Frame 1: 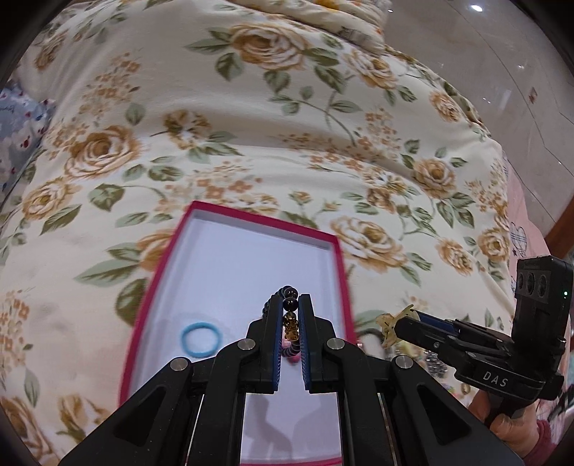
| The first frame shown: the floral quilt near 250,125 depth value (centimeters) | 40 |
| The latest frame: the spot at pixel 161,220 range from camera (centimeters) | 27 |
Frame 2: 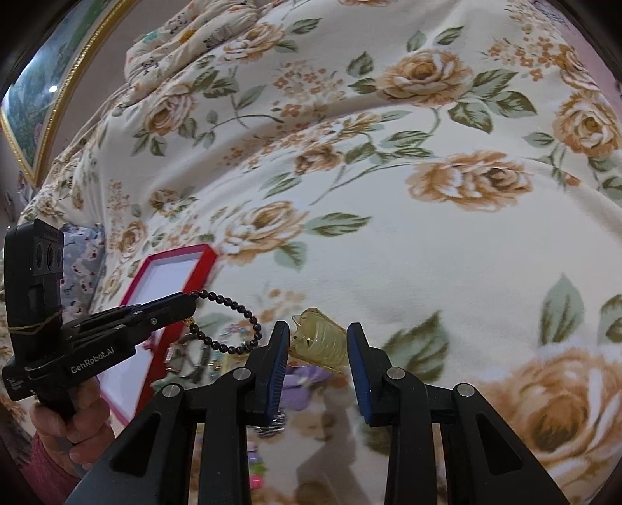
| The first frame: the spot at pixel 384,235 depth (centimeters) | 38 |
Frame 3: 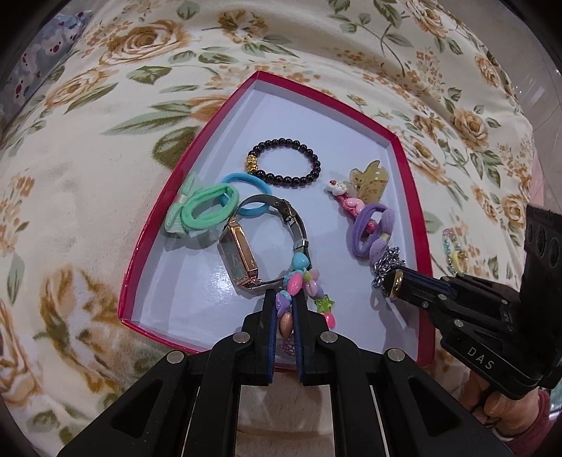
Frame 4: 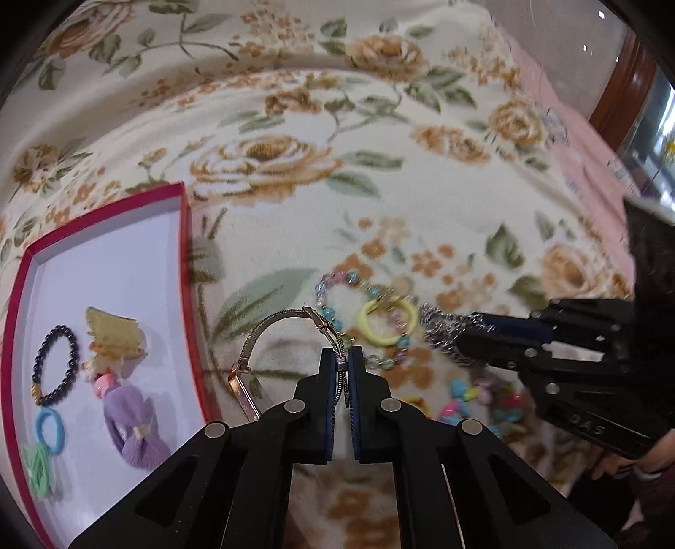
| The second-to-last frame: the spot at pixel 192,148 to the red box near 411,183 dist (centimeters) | 22 |
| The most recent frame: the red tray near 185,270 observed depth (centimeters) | 15 |
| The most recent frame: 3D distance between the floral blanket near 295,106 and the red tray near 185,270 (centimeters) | 28 |
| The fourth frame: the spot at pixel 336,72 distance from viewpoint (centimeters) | 35 |
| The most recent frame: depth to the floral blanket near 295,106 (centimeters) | 29 |
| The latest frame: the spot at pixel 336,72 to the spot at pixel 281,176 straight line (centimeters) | 33 |
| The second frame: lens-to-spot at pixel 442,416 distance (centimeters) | 6 |
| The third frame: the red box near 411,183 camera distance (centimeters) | 21 |
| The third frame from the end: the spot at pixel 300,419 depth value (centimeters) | 15 |
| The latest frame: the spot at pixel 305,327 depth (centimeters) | 15 |
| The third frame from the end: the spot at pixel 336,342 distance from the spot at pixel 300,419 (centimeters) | 7 |
